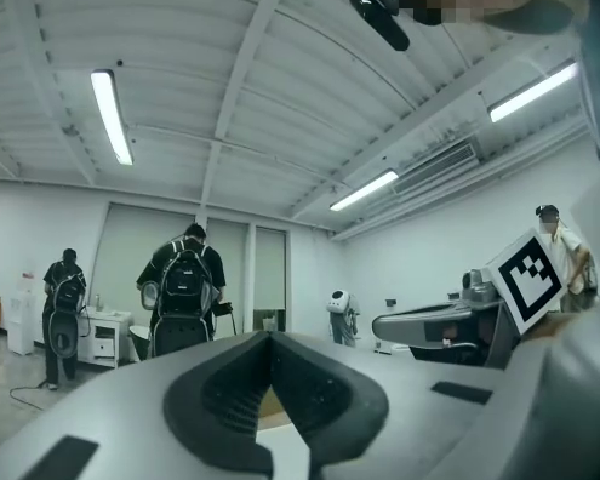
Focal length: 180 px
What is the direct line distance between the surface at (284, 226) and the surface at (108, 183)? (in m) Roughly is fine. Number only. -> 3.5
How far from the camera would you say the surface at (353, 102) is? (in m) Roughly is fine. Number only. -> 1.7
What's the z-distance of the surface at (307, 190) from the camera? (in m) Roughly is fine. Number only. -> 3.3
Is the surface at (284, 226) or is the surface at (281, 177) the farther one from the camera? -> surface at (284, 226)
